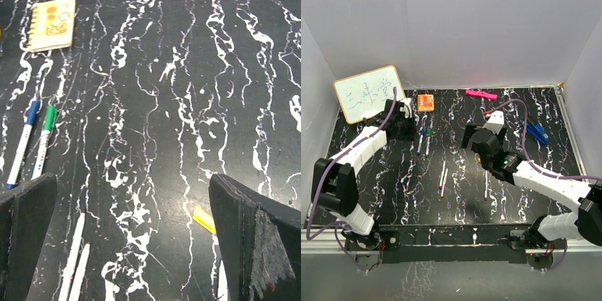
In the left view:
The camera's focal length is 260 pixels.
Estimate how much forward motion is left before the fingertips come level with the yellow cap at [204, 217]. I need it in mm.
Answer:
Looks like 50 millimeters.
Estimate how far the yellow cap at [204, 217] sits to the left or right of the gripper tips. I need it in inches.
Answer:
I'd say 3.0 inches right.
